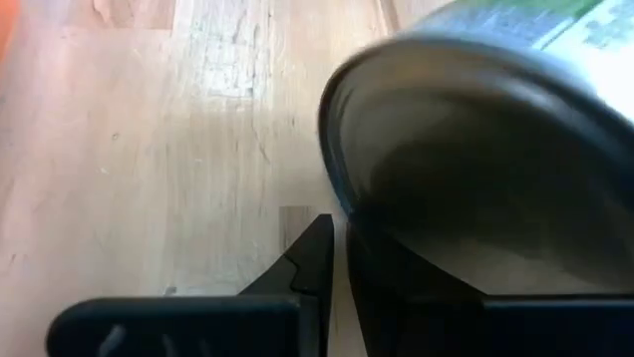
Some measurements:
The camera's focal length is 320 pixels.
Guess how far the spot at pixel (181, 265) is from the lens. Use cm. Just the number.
10.4
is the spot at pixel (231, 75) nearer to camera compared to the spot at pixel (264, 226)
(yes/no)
No
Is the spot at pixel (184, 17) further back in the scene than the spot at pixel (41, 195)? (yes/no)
Yes
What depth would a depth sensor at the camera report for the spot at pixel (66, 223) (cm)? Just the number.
10.4
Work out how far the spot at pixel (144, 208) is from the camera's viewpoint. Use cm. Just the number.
10.8
